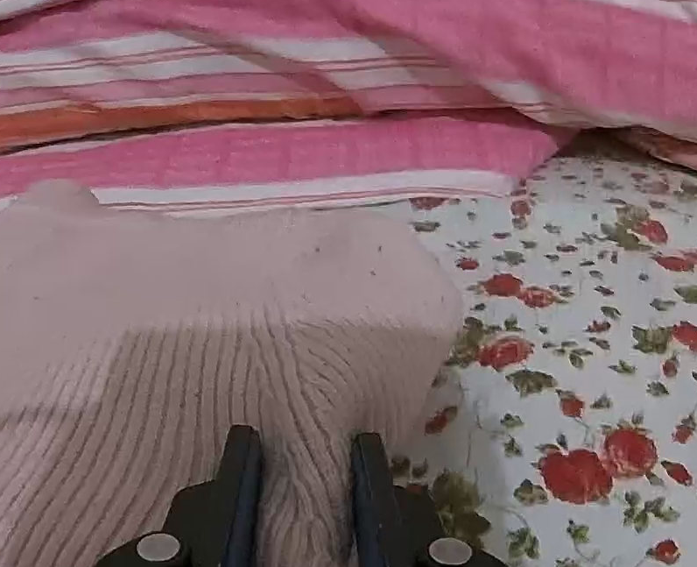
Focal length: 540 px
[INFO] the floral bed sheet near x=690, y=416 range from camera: 0.157 m
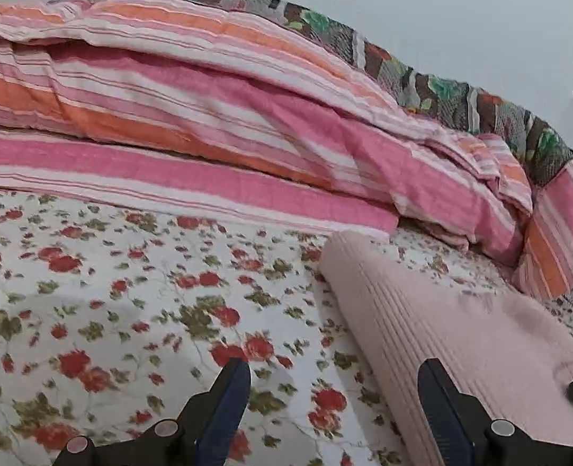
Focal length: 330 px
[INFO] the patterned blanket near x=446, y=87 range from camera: 0.552 m
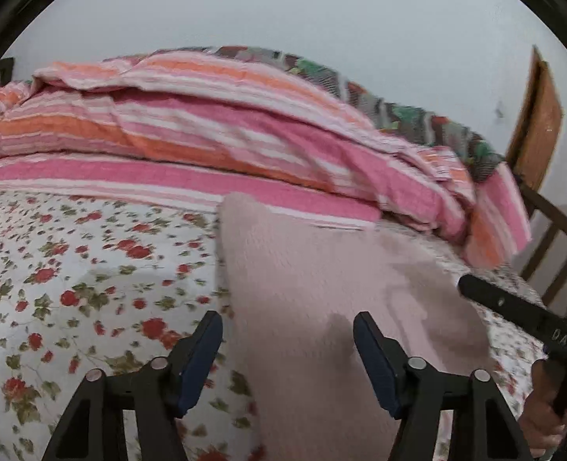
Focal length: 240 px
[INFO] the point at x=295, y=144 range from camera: 0.368 m
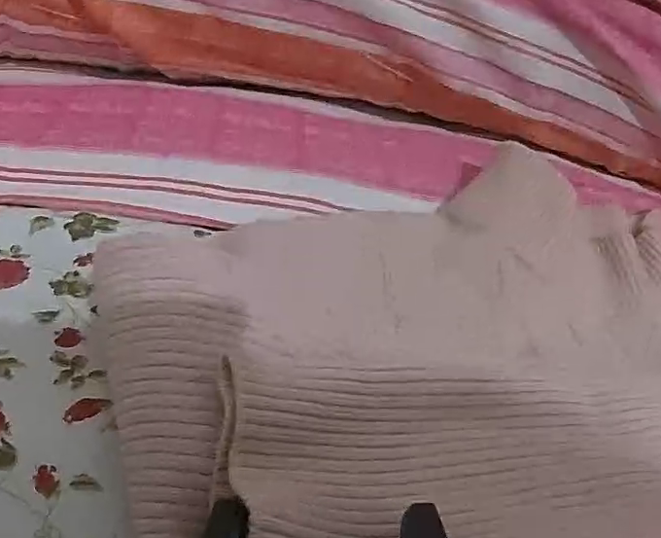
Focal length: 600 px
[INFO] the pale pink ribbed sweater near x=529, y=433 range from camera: 0.139 m
